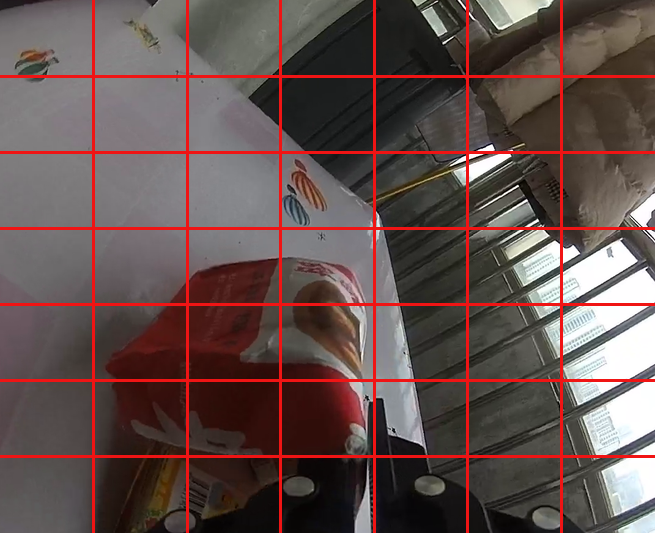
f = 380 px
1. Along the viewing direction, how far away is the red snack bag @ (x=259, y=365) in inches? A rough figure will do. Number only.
4
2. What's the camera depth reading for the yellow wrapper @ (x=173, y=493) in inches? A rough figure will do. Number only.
4
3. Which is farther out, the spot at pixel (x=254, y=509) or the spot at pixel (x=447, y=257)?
spot at pixel (x=447, y=257)
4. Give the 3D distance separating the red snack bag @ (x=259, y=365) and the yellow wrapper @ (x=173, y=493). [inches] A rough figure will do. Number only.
3
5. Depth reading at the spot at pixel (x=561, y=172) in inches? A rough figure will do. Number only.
25
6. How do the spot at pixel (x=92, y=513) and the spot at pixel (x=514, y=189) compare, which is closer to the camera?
spot at pixel (x=92, y=513)
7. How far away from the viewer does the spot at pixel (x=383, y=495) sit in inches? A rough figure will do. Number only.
3
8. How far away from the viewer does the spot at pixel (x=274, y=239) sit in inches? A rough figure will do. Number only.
13
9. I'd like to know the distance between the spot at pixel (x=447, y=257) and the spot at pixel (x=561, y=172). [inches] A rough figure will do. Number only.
32
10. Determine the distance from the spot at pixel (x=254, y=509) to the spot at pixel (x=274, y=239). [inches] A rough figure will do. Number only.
10
